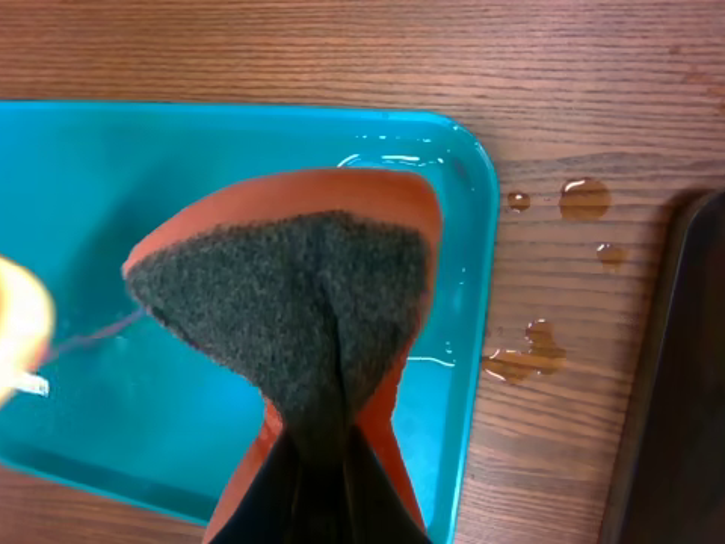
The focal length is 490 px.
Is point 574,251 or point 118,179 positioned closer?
point 574,251

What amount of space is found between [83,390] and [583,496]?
0.367 metres

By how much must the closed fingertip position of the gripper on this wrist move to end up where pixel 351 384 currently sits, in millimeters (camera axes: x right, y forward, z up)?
(7, -14, 16)

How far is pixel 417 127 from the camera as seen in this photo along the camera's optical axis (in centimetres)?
27.4

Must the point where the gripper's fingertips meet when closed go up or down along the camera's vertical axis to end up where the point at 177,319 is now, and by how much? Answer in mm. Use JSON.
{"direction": "up", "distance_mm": 27}

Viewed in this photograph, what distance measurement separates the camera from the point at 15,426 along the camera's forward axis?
402 millimetres

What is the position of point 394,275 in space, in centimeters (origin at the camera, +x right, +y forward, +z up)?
(0.5, 7.9, -0.1)

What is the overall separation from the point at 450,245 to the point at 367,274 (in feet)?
0.727

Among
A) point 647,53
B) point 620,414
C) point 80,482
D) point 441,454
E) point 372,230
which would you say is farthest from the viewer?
point 80,482

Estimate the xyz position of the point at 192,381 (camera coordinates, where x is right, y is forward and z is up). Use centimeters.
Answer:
(-12.5, 35.1, -8.1)

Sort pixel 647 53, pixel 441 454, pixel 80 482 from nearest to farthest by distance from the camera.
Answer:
1. pixel 647 53
2. pixel 441 454
3. pixel 80 482

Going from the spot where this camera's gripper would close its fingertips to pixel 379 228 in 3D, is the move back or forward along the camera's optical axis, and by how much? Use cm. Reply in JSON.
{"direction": "back", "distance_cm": 1.7}

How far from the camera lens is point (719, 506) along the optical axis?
0.947 ft

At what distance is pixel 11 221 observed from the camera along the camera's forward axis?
1.182 ft

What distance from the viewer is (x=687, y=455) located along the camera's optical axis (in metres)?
0.286

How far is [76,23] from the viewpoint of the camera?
319 mm

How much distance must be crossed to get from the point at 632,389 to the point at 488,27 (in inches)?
8.50

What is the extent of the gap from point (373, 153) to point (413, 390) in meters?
0.150

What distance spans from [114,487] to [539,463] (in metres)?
0.323

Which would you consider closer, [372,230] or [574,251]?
[372,230]

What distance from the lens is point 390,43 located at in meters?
0.281

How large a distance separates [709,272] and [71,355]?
42.8cm

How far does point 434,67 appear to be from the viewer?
278 millimetres

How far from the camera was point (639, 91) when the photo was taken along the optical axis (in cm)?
26.1

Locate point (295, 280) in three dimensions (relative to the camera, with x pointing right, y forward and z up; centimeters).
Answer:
(-1.1, 7.7, -0.1)

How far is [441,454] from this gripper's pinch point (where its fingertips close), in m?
0.246

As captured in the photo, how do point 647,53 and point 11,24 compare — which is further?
point 11,24
